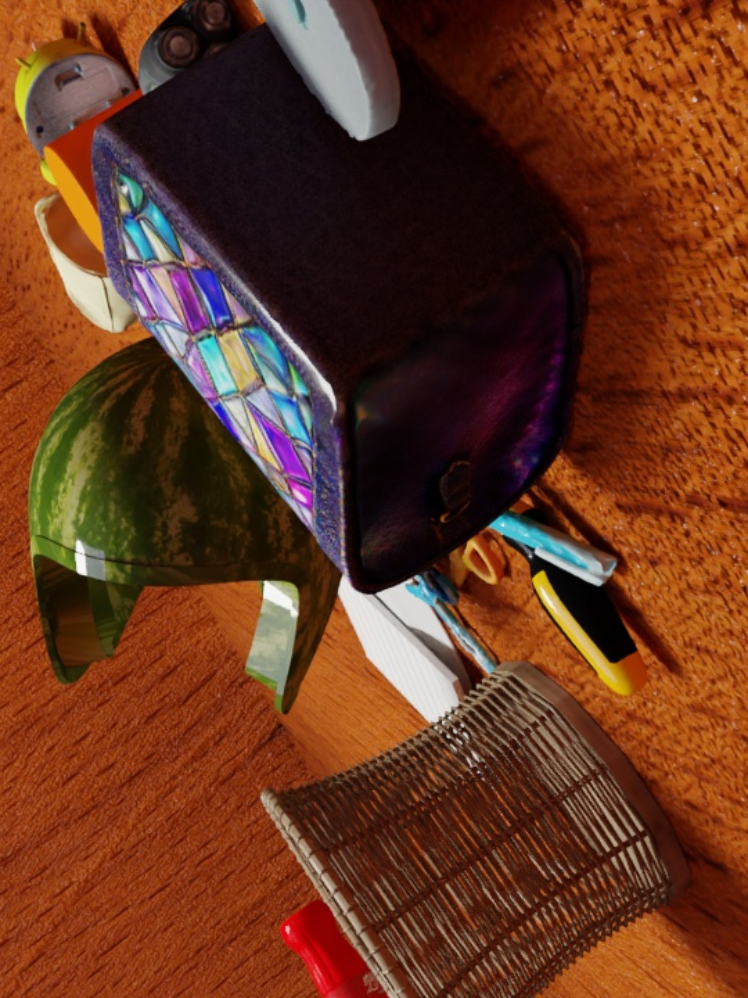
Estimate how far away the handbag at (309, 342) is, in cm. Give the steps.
Opposite edges: (183, 72), (518, 498)
Real span: about 24.5 cm
Apparent span = sqrt((518 - 183)^2 + (498 - 72)^2) = 542 px
Focal length: about 1270 px
Distance = focal length * real span / apparent span = 1270 * 24.5 / 542 = 57.4 cm
